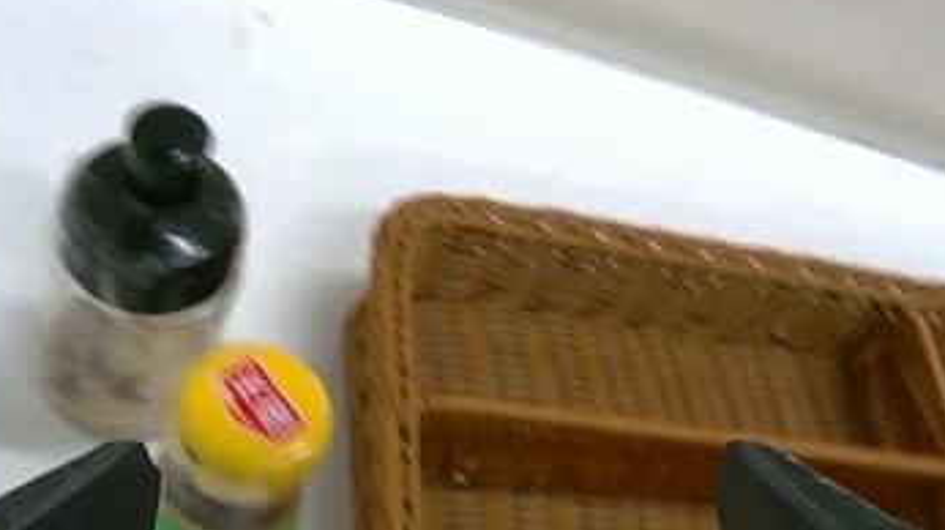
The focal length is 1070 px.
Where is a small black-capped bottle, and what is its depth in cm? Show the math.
Location: (148, 222)
Endpoints: (61, 262), (235, 280)
Apparent size = sqrt((235 - 61)^2 + (280 - 262)^2) = 175 px
True size: about 5.5 cm
Distance = focal length * true size / apparent size = 1070 * 5.5 / 175 = 33.6 cm
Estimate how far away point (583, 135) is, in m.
0.60
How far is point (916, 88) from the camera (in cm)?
69.7
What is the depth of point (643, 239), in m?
0.48
